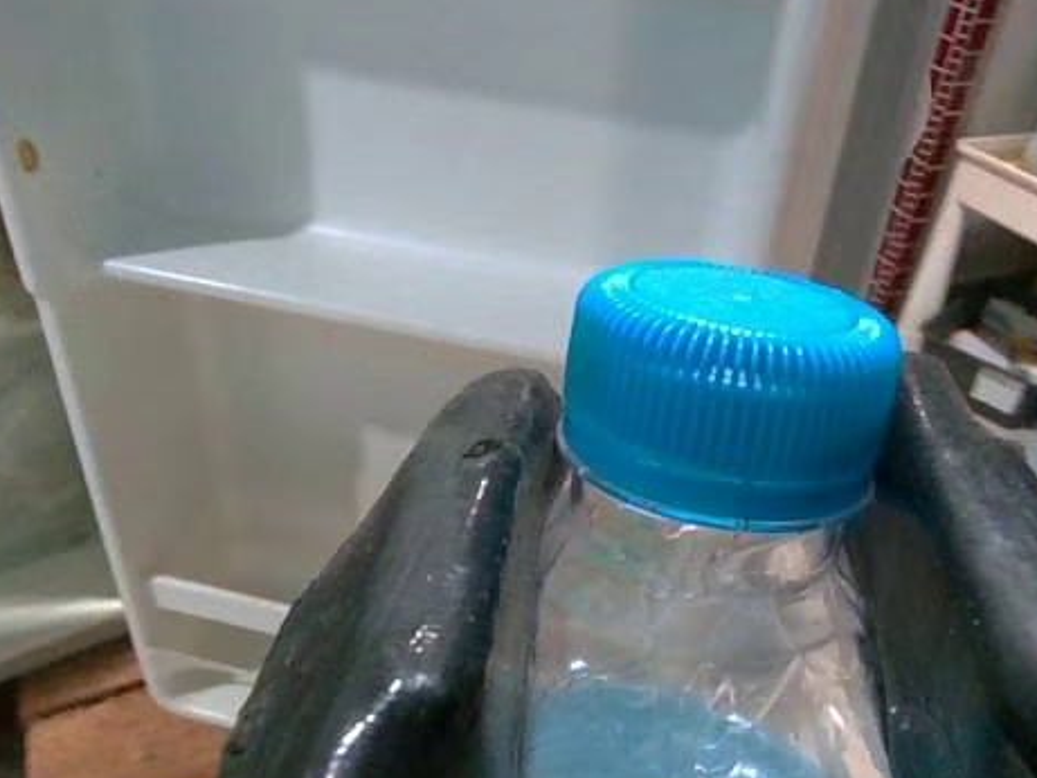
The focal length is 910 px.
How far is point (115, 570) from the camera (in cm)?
55.5
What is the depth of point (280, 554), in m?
0.64
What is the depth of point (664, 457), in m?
0.08
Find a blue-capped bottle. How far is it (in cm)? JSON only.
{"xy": [738, 480], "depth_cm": 7.5}
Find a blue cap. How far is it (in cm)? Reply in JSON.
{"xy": [727, 390], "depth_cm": 7.3}
